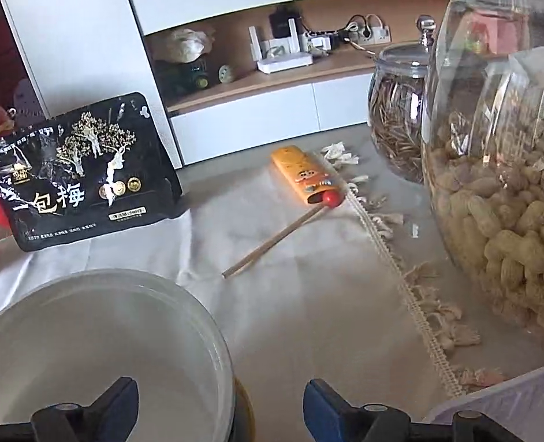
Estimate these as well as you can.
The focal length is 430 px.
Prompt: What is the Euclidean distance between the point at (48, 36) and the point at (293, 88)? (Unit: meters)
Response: 0.947 m

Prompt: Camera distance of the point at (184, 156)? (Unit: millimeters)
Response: 1684 mm

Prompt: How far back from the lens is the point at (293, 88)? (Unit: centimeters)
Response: 164.1 cm

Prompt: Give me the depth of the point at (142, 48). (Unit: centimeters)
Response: 143.9 cm

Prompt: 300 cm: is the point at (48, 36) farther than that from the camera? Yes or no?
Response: No

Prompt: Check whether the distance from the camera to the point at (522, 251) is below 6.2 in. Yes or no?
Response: No

